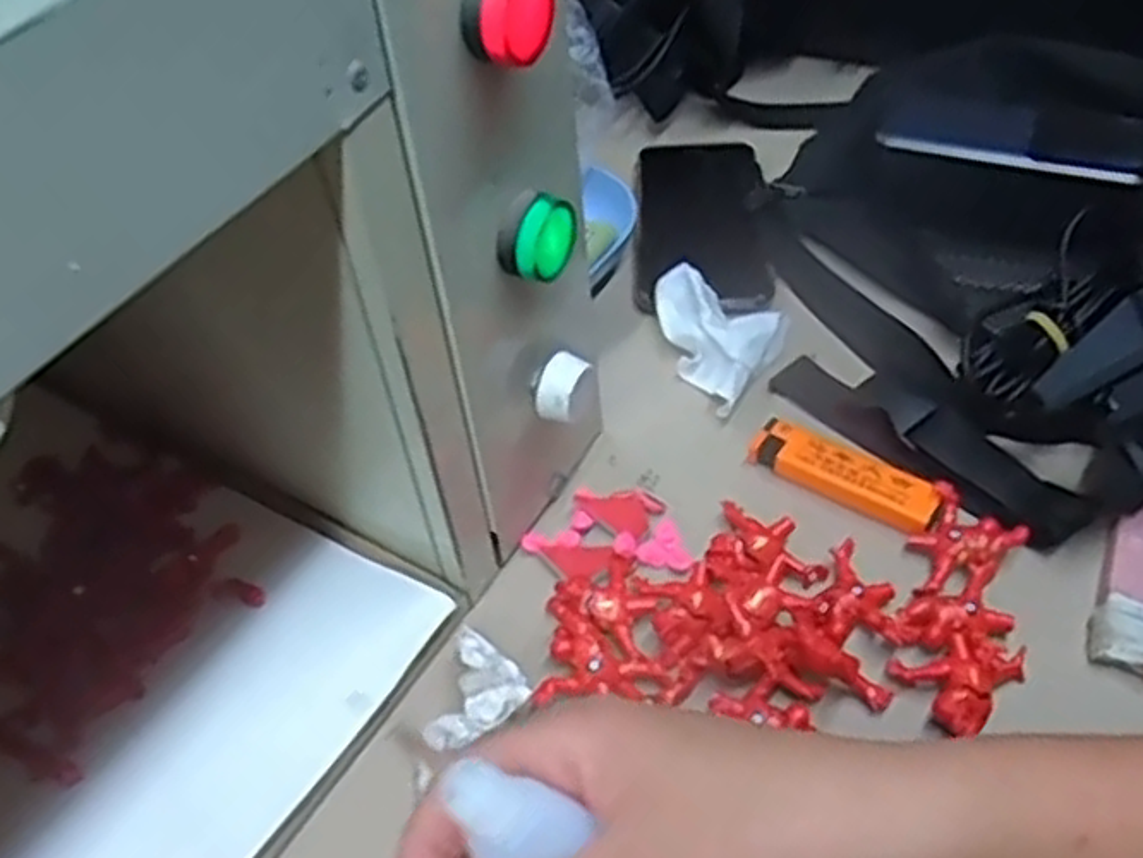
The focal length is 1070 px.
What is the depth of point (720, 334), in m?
0.490
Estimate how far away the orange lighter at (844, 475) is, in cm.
44.2
